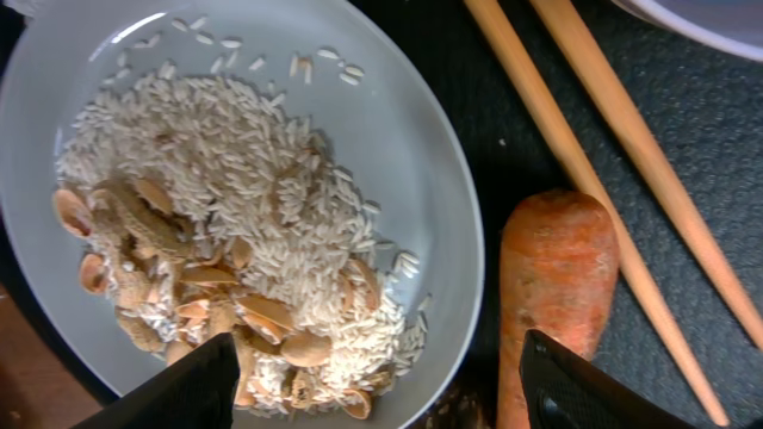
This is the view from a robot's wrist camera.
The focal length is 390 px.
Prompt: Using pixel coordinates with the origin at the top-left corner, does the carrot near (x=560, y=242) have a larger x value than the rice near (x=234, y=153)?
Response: yes

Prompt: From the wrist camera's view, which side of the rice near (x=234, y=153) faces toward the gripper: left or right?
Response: right

